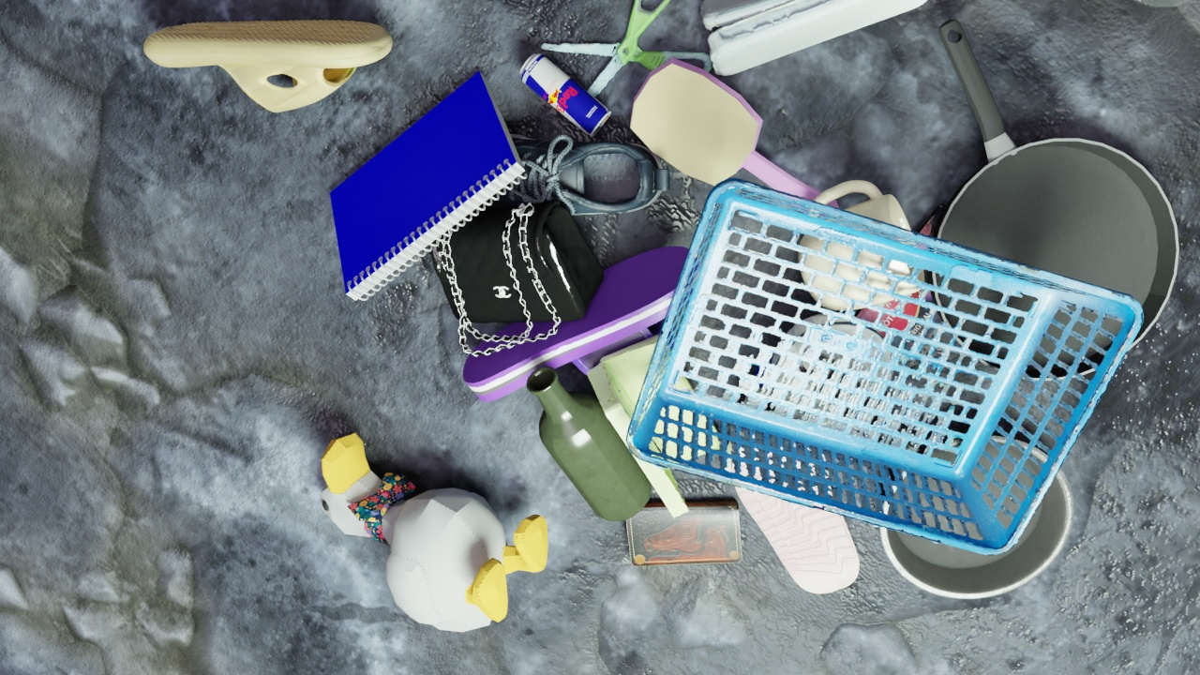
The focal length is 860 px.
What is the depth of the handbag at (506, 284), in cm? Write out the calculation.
Edges: (447, 300), (593, 252)
Actual size ≈ 14.8 cm
Size in pixels = √((593 - 447)² + (300 - 252)²) = 154 px
Distance = focal length × actual size / size in pixels = 860 × 14.8 / 154 = 82.6 cm
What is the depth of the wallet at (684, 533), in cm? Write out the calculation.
Edges: (626, 533), (740, 530)
Actual size ≈ 12.6 cm
Size in pixels = √((740 - 626)² + (533 - 530)²) = 114 px
Distance = focal length × actual size / size in pixels = 860 × 12.6 / 114 = 95.1 cm
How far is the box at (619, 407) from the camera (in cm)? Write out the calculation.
Edges: (644, 340), (674, 517)
Actual size ≈ 17.8 cm
Size in pixels = √((674 - 644)² + (517 - 340)²) = 180 px
Distance = focal length × actual size / size in pixels = 860 × 17.8 / 180 = 85.0 cm
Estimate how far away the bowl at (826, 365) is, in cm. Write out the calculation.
Edges: (825, 315), (825, 427)
Actual size ≈ 11.1 cm
Size in pixels = 427 - 315 = 112 px
Distance = focal length × actual size / size in pixels = 860 × 11.1 / 112 = 85.2 cm
